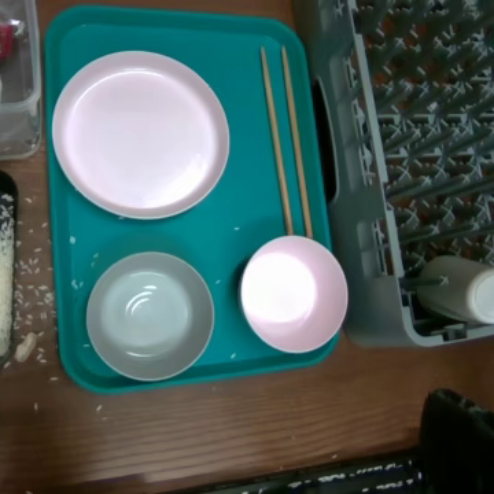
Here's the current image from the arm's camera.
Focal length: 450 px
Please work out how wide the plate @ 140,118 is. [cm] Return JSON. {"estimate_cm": 18.5}
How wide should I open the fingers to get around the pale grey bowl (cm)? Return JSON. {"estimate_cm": 12.1}
